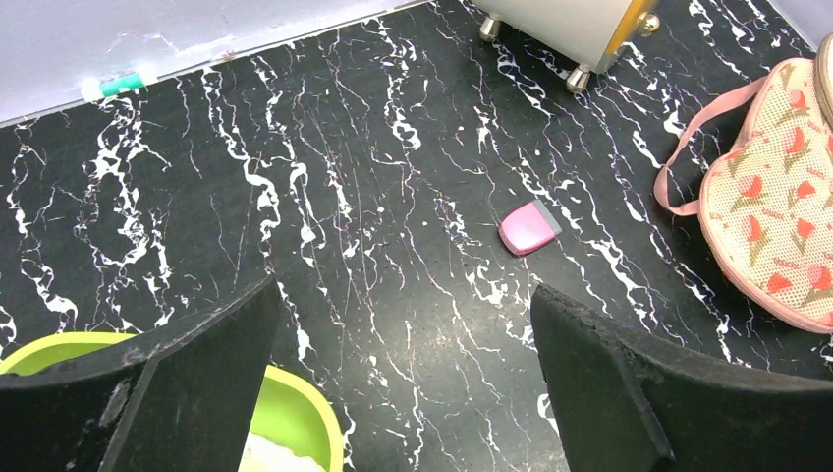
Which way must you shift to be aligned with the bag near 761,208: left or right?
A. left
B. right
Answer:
B
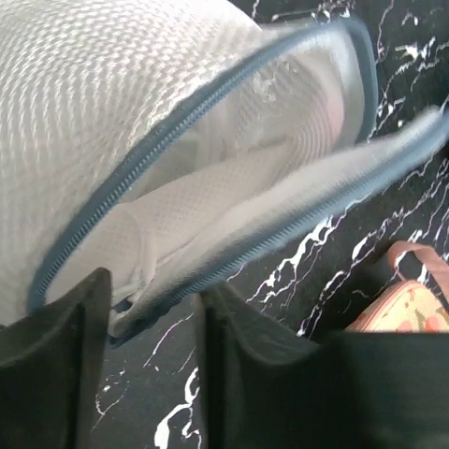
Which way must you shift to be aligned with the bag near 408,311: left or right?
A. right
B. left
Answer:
A
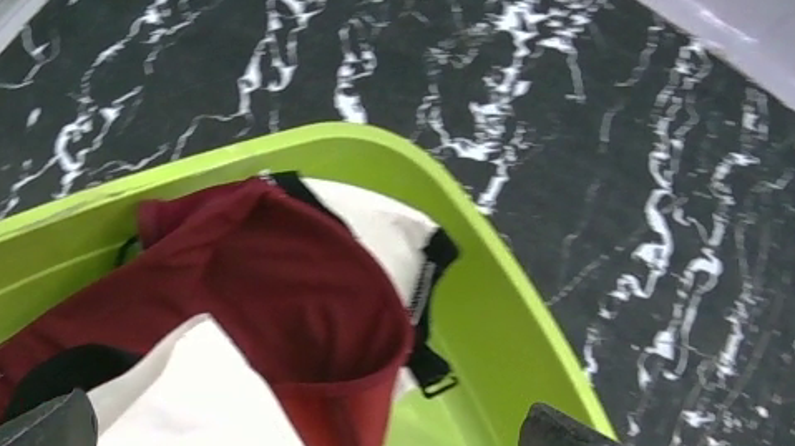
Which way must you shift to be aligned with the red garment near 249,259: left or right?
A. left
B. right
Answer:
A
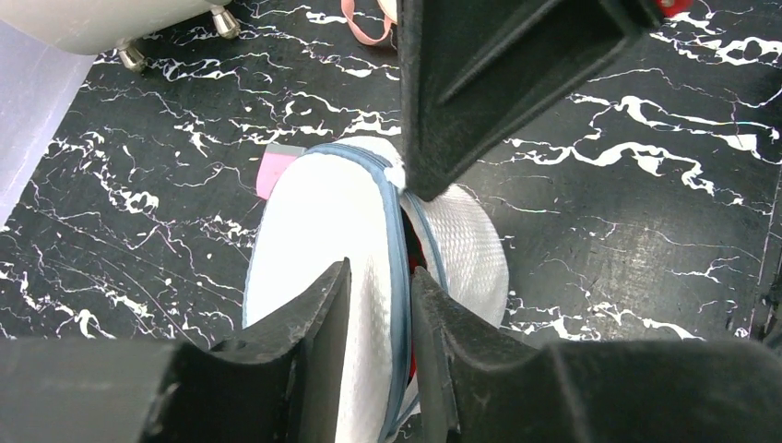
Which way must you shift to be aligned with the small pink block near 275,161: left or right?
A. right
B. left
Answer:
B
